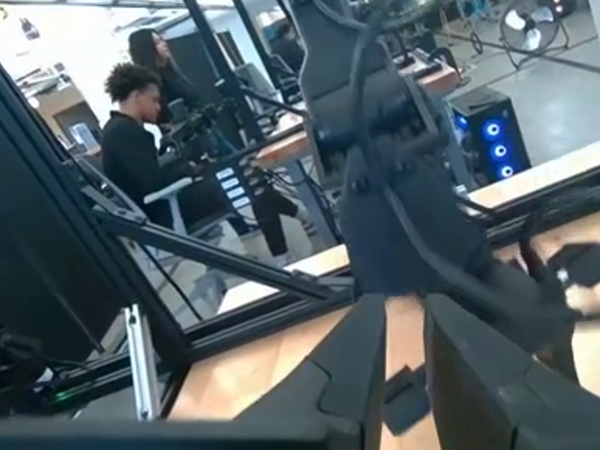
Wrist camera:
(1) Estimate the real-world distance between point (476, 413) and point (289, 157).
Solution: 80.6 inches
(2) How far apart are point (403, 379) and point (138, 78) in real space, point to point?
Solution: 100.5 inches
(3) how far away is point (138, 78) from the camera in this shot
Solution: 101.6 inches
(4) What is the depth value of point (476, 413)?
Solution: 2.8 inches
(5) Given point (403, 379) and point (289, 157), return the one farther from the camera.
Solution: point (289, 157)
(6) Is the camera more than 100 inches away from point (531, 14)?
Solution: yes
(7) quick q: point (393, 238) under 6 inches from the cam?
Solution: no
